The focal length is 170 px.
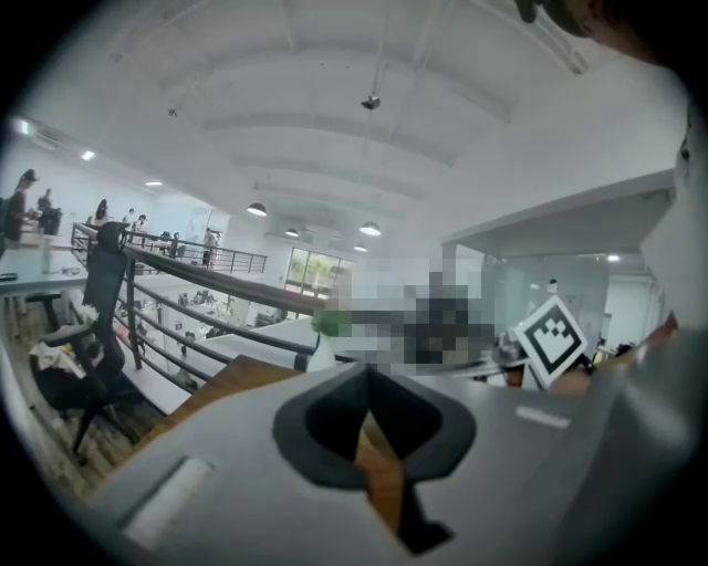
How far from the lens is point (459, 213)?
2464 millimetres

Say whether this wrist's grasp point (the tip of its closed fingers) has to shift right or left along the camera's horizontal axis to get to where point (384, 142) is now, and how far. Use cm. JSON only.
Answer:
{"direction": "right", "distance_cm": 35.5}

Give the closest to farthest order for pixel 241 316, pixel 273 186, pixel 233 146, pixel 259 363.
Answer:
pixel 259 363
pixel 233 146
pixel 273 186
pixel 241 316

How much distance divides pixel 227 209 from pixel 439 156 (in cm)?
613.2

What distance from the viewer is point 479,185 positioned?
1.987 m

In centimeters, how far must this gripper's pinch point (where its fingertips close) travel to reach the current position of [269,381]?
58.7

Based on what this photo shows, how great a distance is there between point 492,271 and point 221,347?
5.818 metres

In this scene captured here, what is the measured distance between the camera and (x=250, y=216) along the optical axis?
5.437 m

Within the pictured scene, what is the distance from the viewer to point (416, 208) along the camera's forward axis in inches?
182.76

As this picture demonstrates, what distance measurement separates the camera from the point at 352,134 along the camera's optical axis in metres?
2.645

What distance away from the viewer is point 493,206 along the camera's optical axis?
1700 millimetres

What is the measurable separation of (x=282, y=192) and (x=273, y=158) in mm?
1783

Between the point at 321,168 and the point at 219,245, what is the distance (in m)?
4.417

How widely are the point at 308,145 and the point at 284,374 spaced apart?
4342mm

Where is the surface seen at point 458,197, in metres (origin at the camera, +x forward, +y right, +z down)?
(2.541, 1.621, -1.432)

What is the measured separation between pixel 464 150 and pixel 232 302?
10.212 m

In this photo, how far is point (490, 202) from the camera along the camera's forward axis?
5.783ft

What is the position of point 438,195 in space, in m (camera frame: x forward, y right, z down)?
(3.314, 1.612, -1.863)

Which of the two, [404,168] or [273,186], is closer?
[404,168]

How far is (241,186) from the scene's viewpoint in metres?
4.258

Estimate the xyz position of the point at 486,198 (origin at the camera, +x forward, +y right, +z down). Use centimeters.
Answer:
(184.5, 162.6, -109.2)

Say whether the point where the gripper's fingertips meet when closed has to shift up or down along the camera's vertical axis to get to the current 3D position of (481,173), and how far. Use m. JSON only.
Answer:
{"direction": "up", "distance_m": 1.627}

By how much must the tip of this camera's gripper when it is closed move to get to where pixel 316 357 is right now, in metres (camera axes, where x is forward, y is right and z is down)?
(0.430, -0.179, 0.223)

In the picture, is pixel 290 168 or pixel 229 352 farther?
pixel 290 168

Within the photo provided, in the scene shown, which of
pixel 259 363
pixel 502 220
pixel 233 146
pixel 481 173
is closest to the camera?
pixel 259 363

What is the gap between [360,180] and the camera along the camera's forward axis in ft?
13.814

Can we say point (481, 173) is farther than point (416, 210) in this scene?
No
